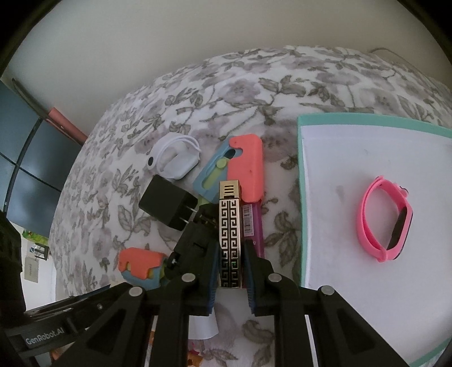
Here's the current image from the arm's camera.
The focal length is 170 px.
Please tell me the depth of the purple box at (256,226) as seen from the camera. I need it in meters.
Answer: About 0.133m from the camera.
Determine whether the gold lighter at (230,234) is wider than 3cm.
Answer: nope
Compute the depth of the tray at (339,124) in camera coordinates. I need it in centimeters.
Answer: Estimated at 12.7cm.
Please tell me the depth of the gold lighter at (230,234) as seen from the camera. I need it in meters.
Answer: Roughly 0.118m from the viewpoint.
